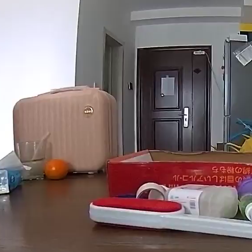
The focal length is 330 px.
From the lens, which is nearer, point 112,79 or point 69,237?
point 69,237

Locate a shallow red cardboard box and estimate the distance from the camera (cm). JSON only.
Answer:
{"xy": [201, 174], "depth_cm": 50.8}

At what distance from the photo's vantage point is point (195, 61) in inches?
202.84

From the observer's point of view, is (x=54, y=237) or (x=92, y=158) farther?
(x=92, y=158)

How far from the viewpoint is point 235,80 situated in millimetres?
3310

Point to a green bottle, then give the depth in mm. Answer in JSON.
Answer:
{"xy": [251, 209], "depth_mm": 355}

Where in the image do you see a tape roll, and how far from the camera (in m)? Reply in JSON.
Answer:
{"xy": [151, 190], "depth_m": 0.465}

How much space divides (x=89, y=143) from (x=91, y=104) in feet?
0.353

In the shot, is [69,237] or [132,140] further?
[132,140]

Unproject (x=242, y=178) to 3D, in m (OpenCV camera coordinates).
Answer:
(0.178, 0.079, 0.481)

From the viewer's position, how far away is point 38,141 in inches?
37.43

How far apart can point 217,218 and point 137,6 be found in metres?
4.894

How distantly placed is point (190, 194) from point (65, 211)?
218 mm

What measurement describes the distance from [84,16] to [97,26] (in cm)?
37.9

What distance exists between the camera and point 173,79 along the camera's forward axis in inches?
206.27

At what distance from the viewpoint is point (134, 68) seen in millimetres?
5347

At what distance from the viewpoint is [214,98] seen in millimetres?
5058

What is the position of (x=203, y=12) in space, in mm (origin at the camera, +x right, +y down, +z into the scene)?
(1059, -1775, 4755)

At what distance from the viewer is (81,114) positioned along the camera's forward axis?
92.6 centimetres

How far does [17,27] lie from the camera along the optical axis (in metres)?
3.443
